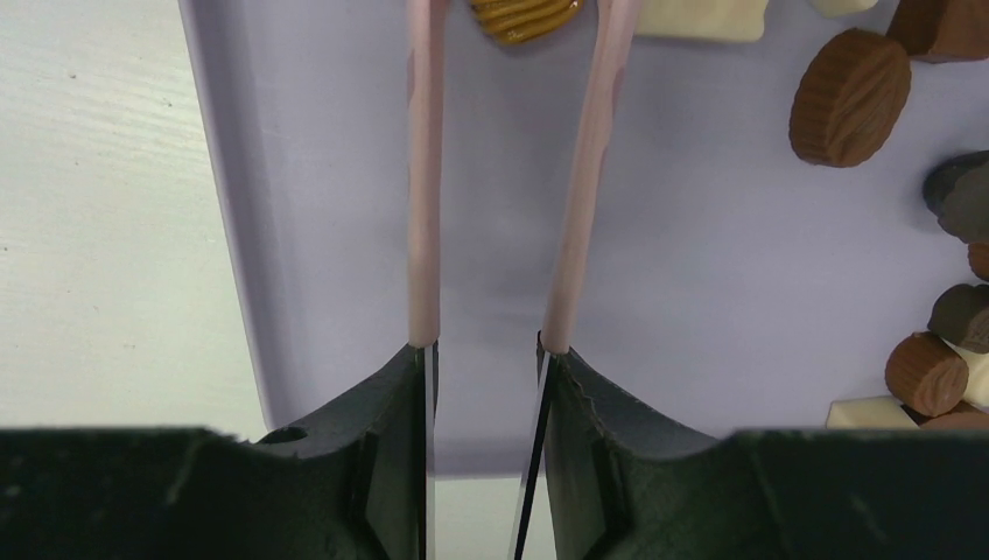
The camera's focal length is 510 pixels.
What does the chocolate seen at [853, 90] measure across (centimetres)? The chocolate seen at [853, 90] is approximately 2.6cm in width.
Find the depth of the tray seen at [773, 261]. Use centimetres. The tray seen at [773, 261] has a depth from the camera of 17.3cm.
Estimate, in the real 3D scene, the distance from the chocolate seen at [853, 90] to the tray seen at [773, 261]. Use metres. The distance separating the chocolate seen at [853, 90] and the tray seen at [773, 261] is roughly 0.059m.
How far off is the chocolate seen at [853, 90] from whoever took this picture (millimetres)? The chocolate seen at [853, 90] sits 133mm from the camera.
